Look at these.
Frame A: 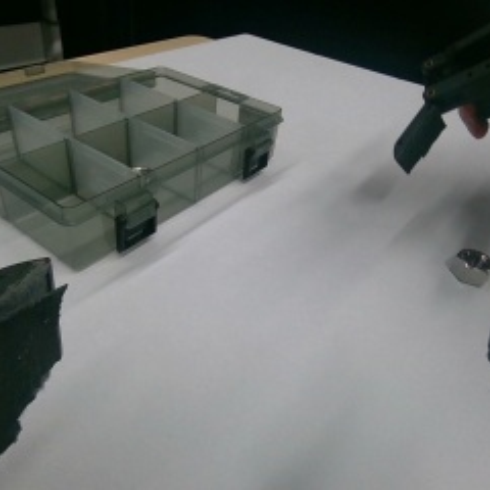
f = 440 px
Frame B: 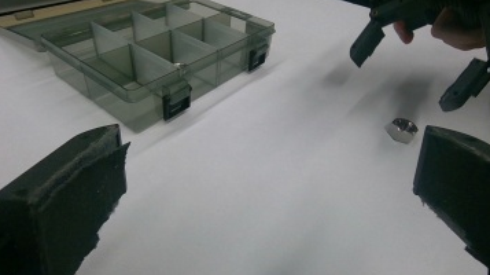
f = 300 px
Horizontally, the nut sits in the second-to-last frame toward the right.
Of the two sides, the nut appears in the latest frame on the right.
